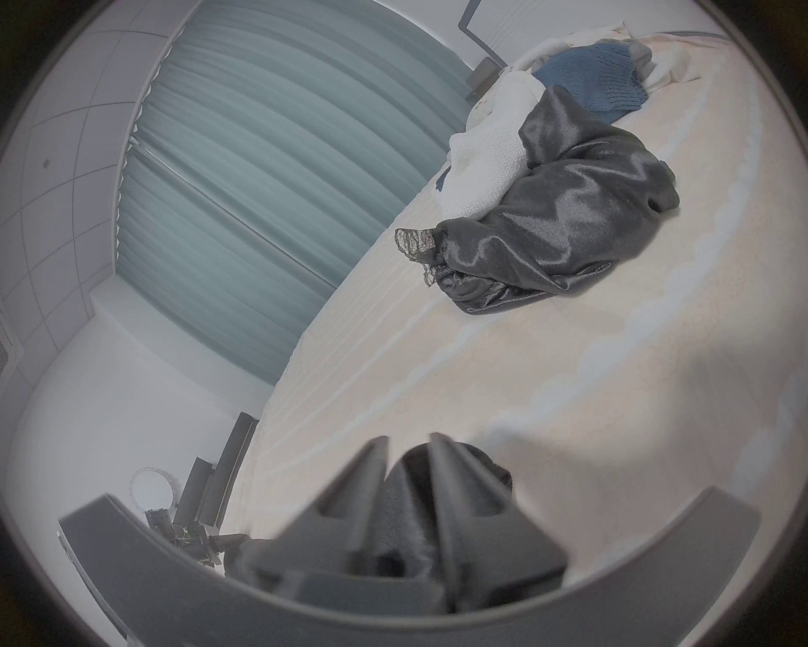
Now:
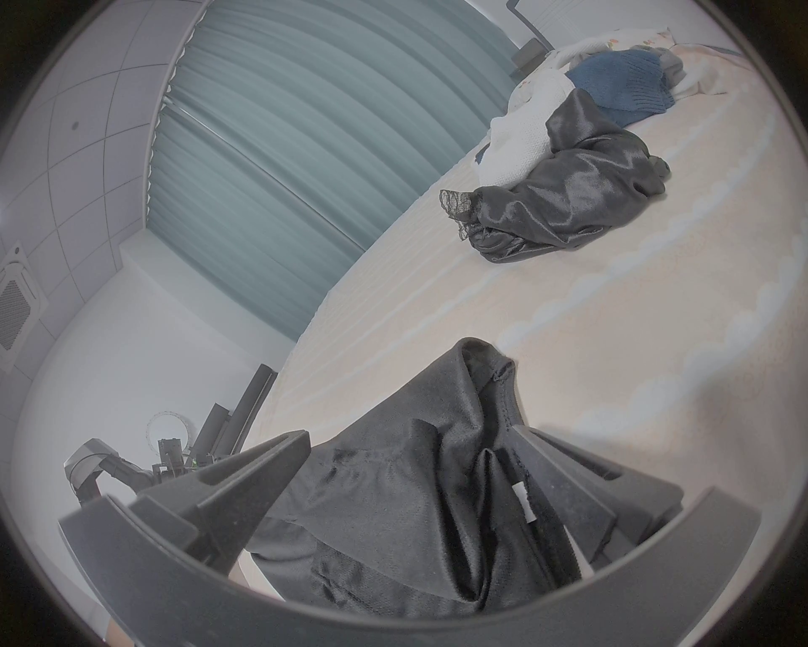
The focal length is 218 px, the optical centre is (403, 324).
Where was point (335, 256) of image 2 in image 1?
[308, 297]
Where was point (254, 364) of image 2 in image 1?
[234, 413]
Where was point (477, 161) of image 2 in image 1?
[438, 188]
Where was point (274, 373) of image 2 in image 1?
[255, 421]
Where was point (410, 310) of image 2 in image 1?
[377, 372]
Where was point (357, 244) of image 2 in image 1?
[329, 283]
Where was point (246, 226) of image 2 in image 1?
[215, 271]
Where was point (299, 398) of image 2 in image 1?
[274, 463]
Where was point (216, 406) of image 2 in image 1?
[198, 460]
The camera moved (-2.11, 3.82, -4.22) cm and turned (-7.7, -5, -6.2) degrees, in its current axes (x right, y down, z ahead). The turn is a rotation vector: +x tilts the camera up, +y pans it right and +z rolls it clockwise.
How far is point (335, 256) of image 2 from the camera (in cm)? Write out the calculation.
Match in image 1: (308, 297)
Lens distortion: small
Without the rotation = (308, 297) rotated by (7.7, 5, 6.2) degrees = (332, 259)
Shift in x = 332 - 335 = -3 px, too small to triangulate
Depth by eye ≈ 168.9 cm
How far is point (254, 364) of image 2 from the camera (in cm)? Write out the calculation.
Match in image 1: (234, 413)
Lens distortion: too large to triangulate
Depth by eye ≈ 213.9 cm
